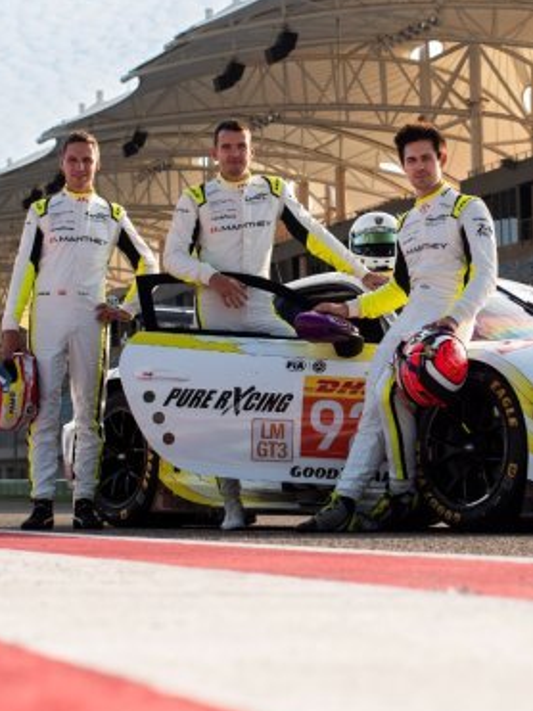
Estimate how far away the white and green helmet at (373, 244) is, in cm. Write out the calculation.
Edges: (374, 210), (374, 270)
Actual size ~ 32.0 cm
Size in pixels = 270 - 210 = 60 px
Focal length ~ 1820 px
Distance from the camera = focal length * actual size / size in pixels = 1820 * 32.0 / 60 = 970.7 cm
